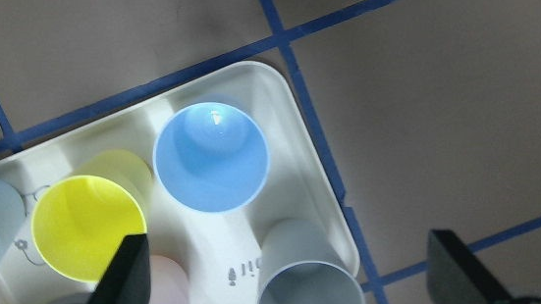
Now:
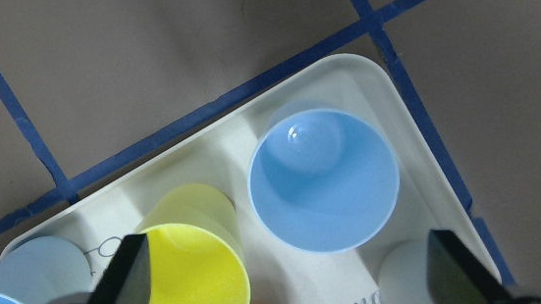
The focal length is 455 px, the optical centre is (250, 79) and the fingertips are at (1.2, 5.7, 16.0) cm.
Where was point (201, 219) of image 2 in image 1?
[116, 176]
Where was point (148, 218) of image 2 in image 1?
[75, 171]
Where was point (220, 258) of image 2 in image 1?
[130, 211]
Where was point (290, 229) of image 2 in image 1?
[184, 193]
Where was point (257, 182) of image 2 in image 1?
[165, 153]
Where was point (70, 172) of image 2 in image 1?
[17, 126]
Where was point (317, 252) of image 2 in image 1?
[202, 212]
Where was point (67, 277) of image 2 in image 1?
[5, 212]
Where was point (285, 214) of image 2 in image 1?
[184, 181]
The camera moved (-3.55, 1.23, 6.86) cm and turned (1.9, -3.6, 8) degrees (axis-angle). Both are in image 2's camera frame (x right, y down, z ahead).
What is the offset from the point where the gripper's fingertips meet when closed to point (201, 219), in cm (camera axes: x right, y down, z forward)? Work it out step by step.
In image 1: (116, 176)
Lens distortion: small
Corrected for the turn = (116, 176) rotated by (-1.9, 3.6, -8) degrees = (161, 206)
Shift in x = 161 - 201 = -40 px
Pixels from centre = 161 - 250 = -89 px
Depth = (focal length * move right - pixels from centre * move ahead) / shift = (455 * (-3.55) - (-89) * 6.86) / (-40) = (-1615.25 - (-610.54)) / (-40) = -1004.71 / (-40) = 25.1 cm
Right of the camera = (x - centre x) * depth / focal length = (201 - 250) * 25.1 / 455 = -2.7 cm
Down from the camera = (y - centre y) * depth / focal length = (219 - 79) * 25.1 / 455 = 7.7 cm
From the fingertips = (right, down, depth) - fingertips = (-2.7, 7.7, 25.1) - (1.2, 5.7, 16.0) = (-3.9, 2.0, 9.1) cm
Between the fingers? no
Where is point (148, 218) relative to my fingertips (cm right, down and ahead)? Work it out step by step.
In image 1: (75, 171)
Lens distortion: small
Corrected for the turn = (75, 171) rotated by (-1.9, 3.6, -8) degrees = (121, 206)
Shift in x = 121 - 148 = -27 px
Pixels from centre = 121 - 250 = -129 px
Depth = (focal length * move right - pixels from centre * move ahead) / shift = (455 * (-3.55) - (-129) * 6.86) / (-27) = (-1615.25 - (-884.94)) / (-27) = -730.31 / (-27) = 27.0 cm
Right of the camera = (x - centre x) * depth / focal length = (148 - 250) * 27.0 / 455 = -6.1 cm
Down from the camera = (y - centre y) * depth / focal length = (218 - 79) * 27.0 / 455 = 8.2 cm
From the fingertips = (right, down, depth) - fingertips = (-6.1, 8.2, 27.0) - (1.2, 5.7, 16.0) = (-7.3, 2.5, 11.0) cm
Between the fingers? no
